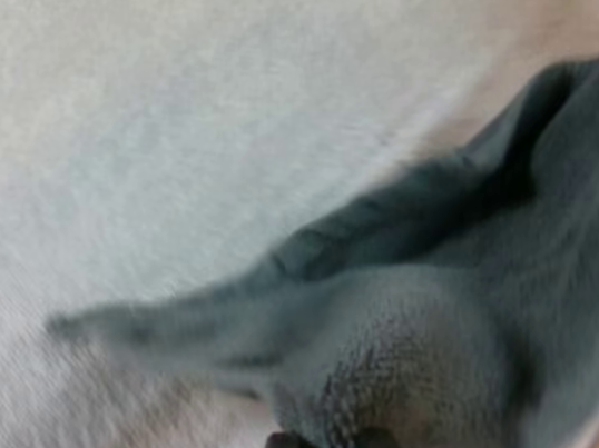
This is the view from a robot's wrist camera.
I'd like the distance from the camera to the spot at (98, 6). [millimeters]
The camera is 475 mm from the spot at (98, 6).

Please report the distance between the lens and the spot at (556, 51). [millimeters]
About 496 mm.

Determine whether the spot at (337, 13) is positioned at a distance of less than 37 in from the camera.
yes

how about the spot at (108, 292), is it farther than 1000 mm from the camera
no

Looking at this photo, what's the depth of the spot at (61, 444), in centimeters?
Somewhere near 39.7 cm.

